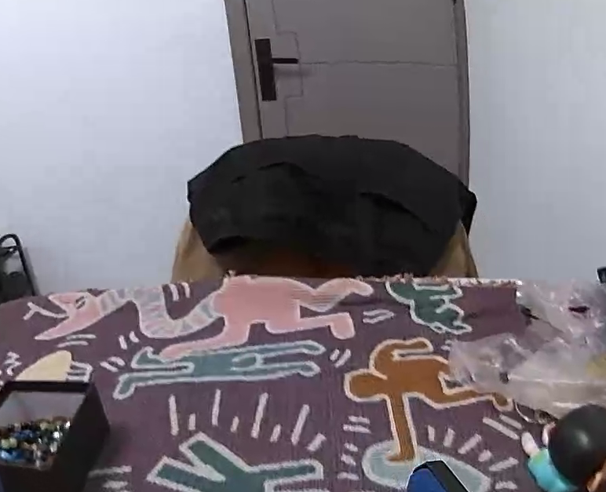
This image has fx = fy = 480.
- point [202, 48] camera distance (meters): 1.677
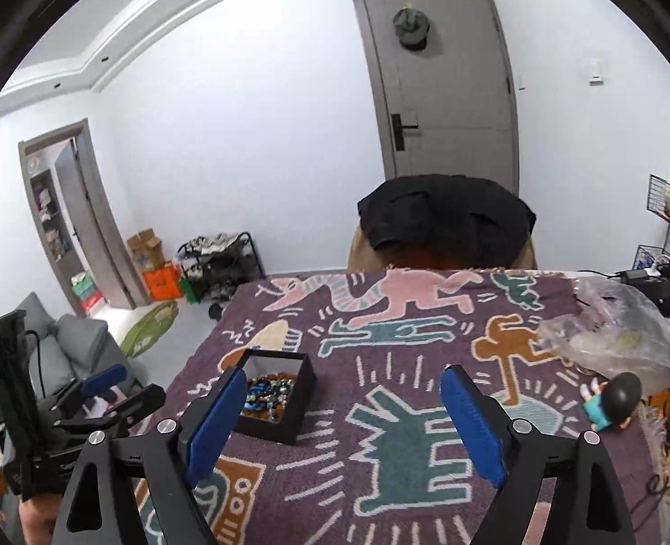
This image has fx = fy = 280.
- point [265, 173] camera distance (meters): 1.766
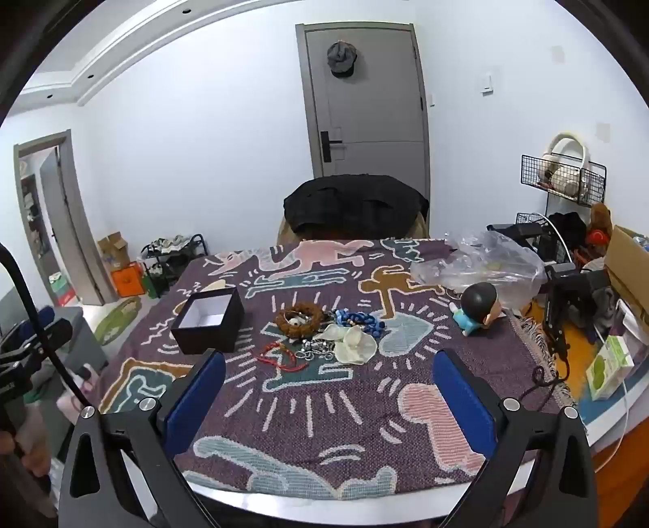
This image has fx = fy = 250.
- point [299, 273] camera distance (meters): 0.598
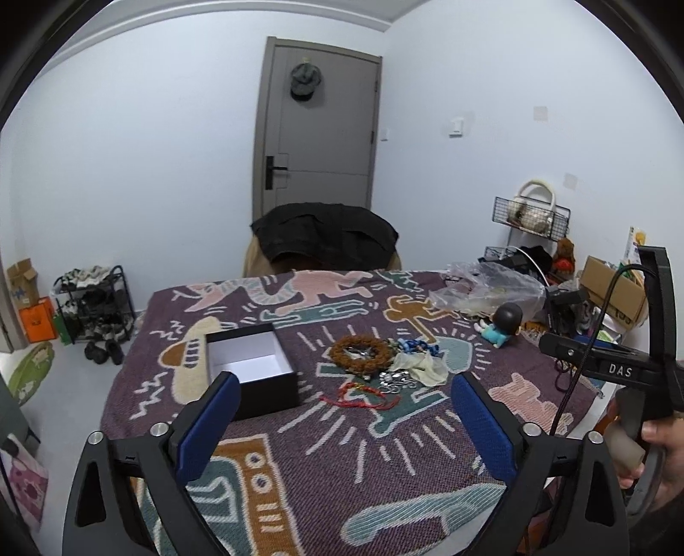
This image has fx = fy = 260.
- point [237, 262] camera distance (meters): 1.768
